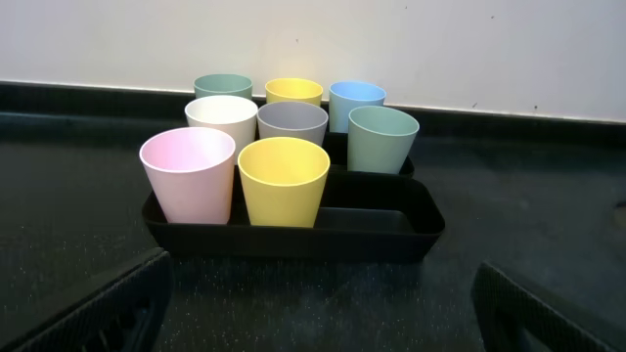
| width (the yellow cup near (284,161)) | 6.7 cm. |
| width (the pink cup near (188,154)) | 6.8 cm. |
| camera-to-pink cup near (188,154) distance | 29.7 cm. |
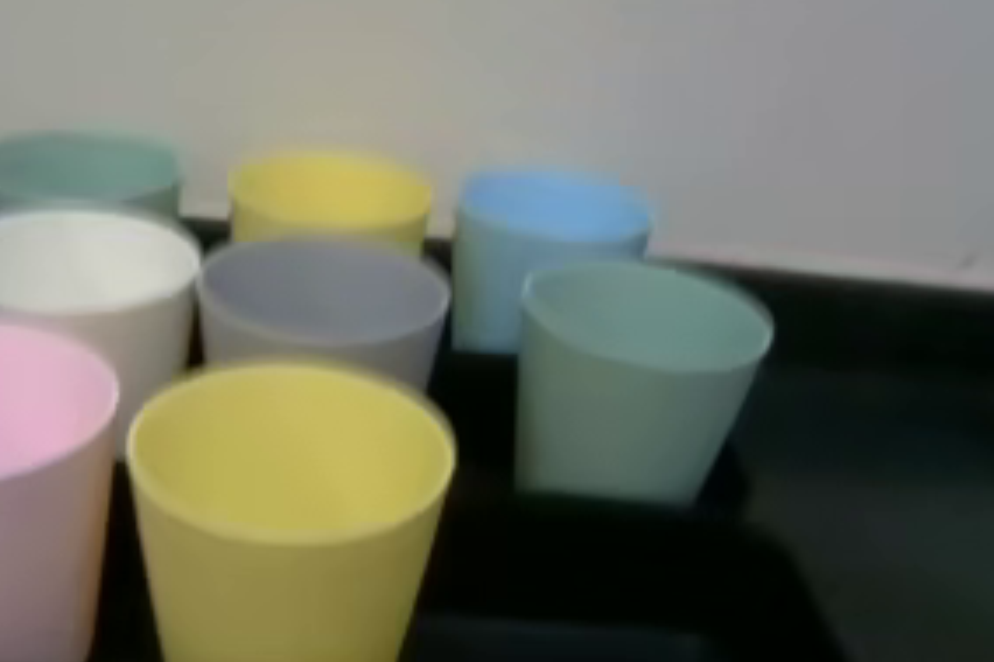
| width (the green cup near (656,422)) | 7.0 cm. |
| camera-to-tray near (586,614) distance | 36.3 cm. |
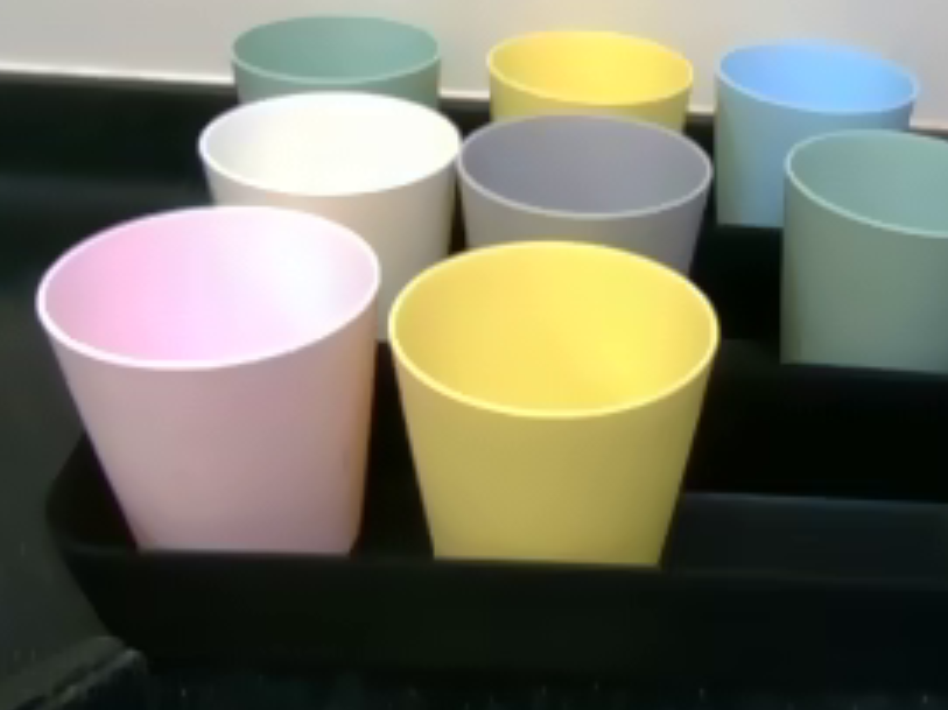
| camera-to-black tray near (893,550) distance | 34.7 cm. |
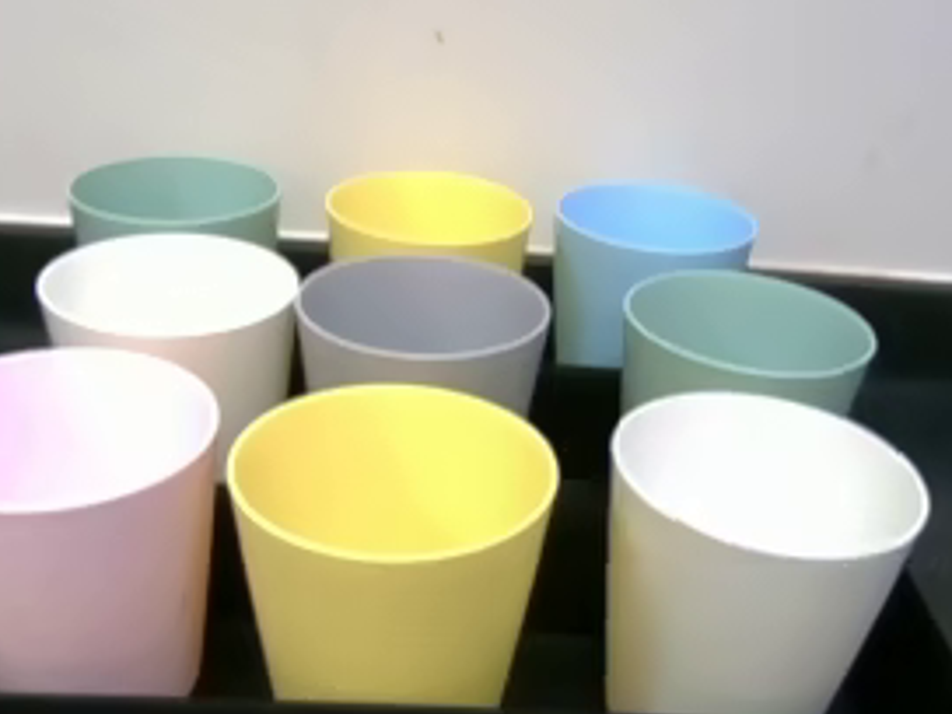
| camera-to-yellow cup near (393,481) distance | 31.3 cm. |
